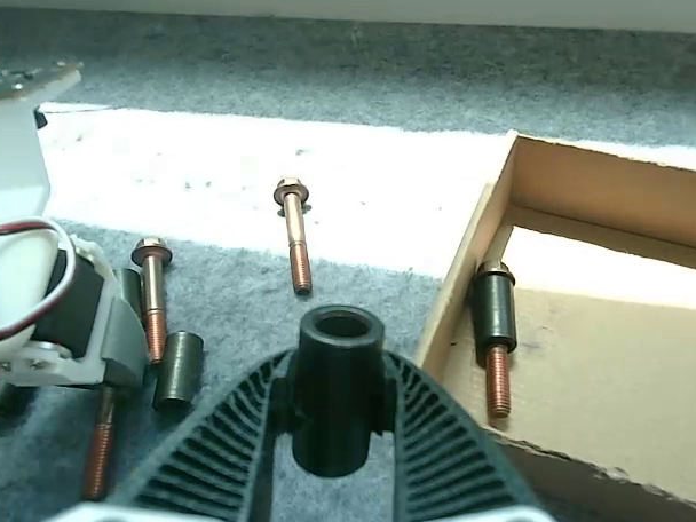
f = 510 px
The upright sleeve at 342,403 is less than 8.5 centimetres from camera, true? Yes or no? No
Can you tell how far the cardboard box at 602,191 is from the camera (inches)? 10.3 inches
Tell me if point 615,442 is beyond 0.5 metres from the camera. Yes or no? No
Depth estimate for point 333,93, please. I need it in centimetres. 37.9 centimetres
